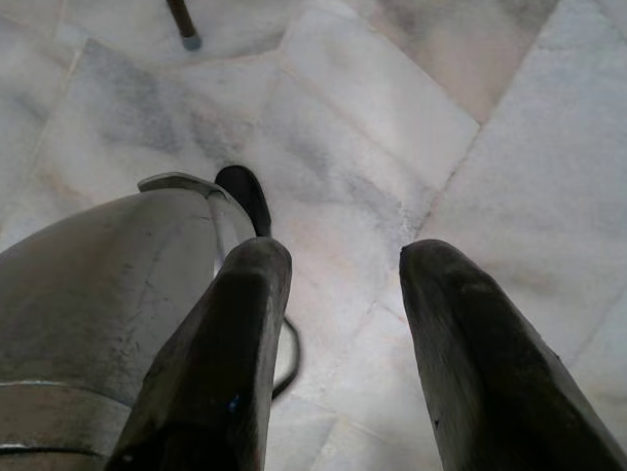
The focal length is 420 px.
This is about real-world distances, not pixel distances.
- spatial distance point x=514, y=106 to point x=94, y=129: 0.615 metres.
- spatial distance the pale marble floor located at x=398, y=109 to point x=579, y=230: 0.333 metres.
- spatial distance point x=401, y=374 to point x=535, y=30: 0.547 metres.
